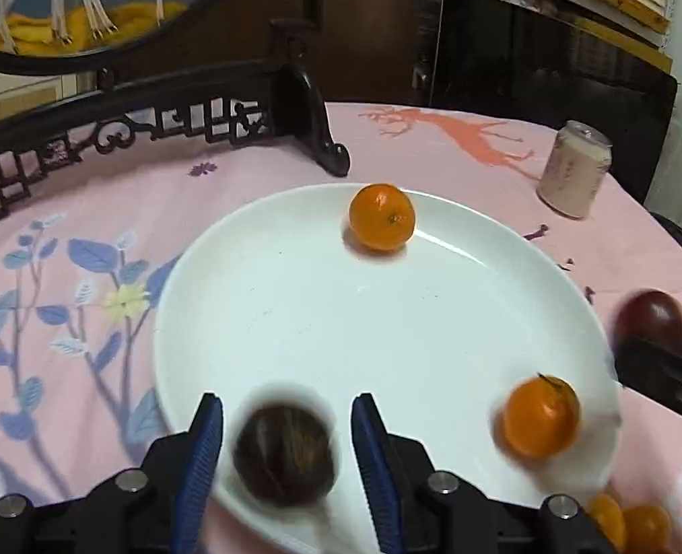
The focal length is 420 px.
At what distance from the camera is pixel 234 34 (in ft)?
2.929

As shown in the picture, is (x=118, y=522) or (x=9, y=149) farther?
(x=9, y=149)

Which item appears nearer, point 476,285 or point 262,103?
point 476,285

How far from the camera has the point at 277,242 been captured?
0.863 feet

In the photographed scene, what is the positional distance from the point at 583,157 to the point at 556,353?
0.746 ft

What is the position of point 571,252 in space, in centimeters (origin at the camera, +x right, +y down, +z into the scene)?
(21.3, -2.4, 33.8)

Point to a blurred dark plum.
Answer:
(284, 454)

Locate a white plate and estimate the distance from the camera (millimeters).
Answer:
(297,301), 242 millimeters

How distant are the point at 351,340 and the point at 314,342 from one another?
21mm

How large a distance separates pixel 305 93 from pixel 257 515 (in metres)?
0.345

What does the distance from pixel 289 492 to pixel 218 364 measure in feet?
0.325

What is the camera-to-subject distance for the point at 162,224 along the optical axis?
29.0cm

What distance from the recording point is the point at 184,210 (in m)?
0.307

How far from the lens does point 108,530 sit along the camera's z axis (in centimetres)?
5.3

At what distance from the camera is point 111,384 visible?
0.186 meters

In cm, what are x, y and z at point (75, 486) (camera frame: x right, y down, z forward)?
(-12.0, 9.7, 14.4)

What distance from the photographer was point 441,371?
22.1 cm

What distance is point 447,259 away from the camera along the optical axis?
29.1 cm

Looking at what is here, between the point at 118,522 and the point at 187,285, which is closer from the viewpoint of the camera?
the point at 118,522
